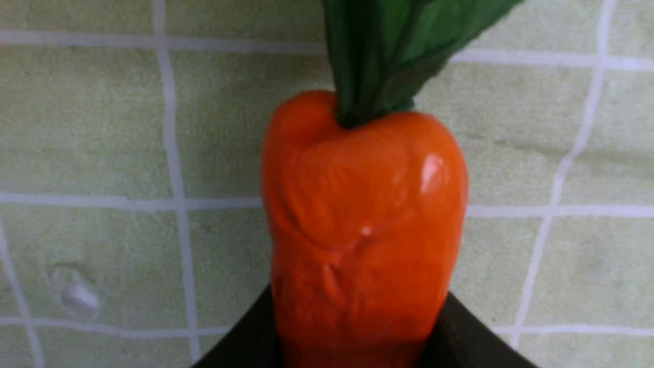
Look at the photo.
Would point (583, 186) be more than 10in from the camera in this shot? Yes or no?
No.
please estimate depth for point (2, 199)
4.4in.
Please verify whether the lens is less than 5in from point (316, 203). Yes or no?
Yes.
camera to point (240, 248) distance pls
4.7in.
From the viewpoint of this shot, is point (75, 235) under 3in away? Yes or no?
No.
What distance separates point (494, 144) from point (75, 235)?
4.2in.
